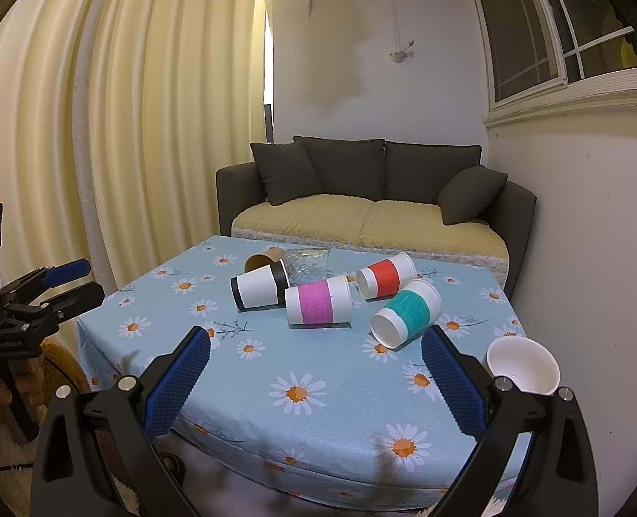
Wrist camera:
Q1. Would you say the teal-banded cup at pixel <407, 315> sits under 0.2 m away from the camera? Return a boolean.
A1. False

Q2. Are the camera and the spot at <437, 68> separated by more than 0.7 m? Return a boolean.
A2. True

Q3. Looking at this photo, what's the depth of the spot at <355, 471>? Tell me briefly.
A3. 0.190 m from the camera.

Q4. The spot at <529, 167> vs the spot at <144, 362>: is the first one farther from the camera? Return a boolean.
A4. True

